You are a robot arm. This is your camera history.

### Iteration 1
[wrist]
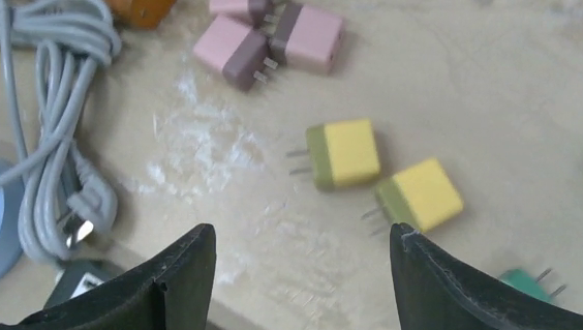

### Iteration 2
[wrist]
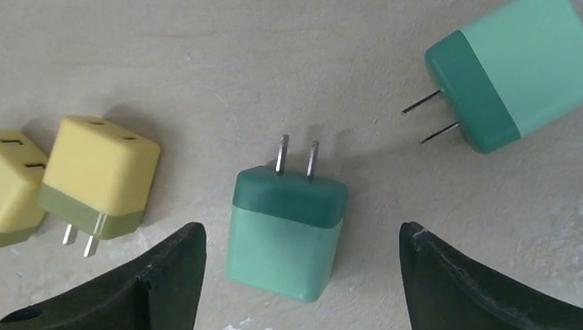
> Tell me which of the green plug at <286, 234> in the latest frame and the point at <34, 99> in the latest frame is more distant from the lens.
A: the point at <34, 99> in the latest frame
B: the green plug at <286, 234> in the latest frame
A
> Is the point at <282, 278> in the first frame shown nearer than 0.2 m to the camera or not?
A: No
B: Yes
A
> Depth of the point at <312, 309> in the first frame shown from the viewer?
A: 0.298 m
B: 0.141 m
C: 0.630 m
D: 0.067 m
A
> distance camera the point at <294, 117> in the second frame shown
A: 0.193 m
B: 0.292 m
A
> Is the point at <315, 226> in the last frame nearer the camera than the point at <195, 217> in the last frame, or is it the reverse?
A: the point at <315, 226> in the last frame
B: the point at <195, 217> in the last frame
A
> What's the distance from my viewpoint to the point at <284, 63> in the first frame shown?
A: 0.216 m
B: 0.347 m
B
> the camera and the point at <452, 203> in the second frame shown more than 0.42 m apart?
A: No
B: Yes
A
